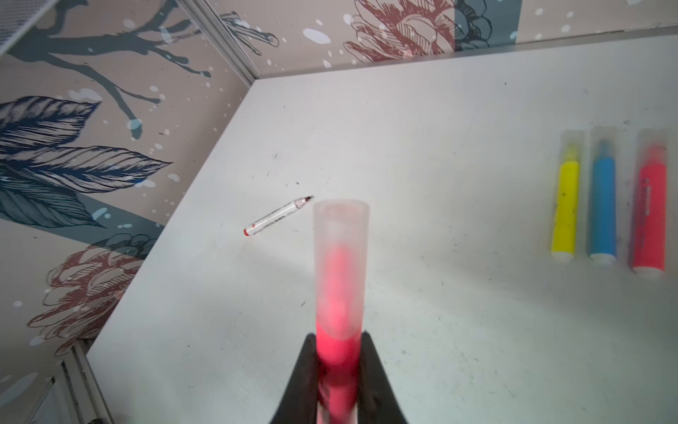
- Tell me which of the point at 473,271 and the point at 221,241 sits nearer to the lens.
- The point at 473,271.
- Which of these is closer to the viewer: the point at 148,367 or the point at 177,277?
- The point at 148,367.
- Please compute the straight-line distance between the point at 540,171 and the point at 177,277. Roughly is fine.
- 0.59 meters.
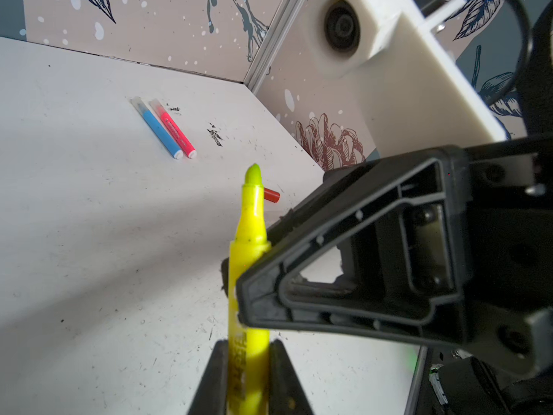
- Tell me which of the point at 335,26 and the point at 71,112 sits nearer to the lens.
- The point at 335,26.
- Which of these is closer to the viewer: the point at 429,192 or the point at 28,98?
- The point at 429,192.
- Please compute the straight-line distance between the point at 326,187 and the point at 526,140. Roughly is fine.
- 0.06 meters.
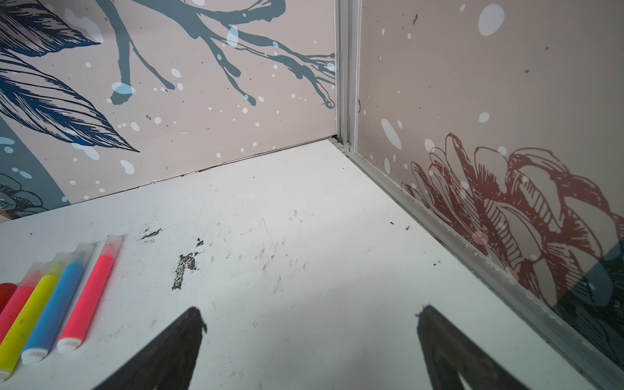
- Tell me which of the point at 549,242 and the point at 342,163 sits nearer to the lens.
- The point at 549,242.
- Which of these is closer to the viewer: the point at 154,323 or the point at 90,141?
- The point at 154,323.
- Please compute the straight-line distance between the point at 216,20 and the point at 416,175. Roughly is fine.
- 0.41 meters.
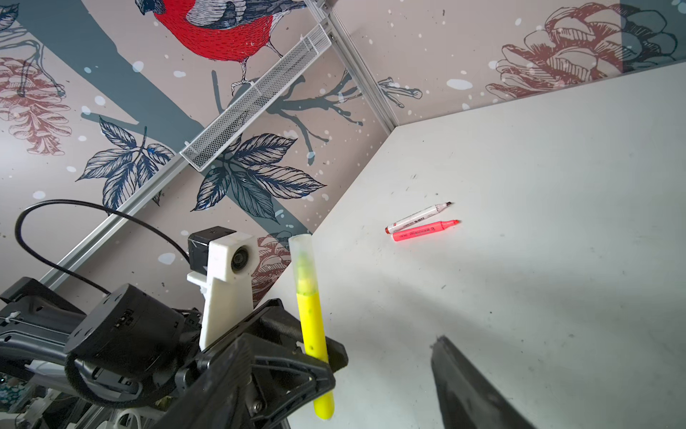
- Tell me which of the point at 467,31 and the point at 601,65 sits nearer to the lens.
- The point at 601,65.
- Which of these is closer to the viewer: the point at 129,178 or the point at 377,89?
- The point at 129,178.
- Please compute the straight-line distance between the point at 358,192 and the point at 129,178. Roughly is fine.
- 0.55 meters.
